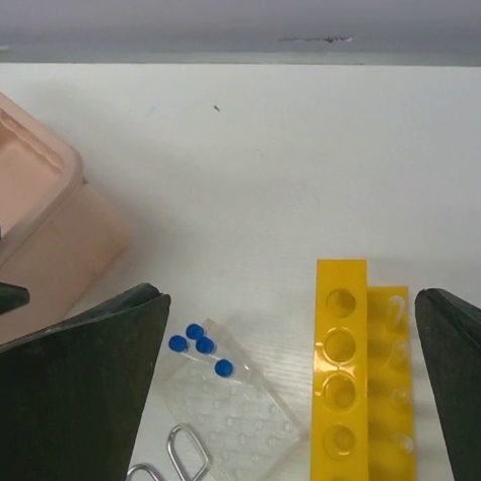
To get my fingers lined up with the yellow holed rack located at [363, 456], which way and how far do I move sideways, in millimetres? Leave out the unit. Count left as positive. -47
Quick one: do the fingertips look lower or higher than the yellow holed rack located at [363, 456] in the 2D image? higher
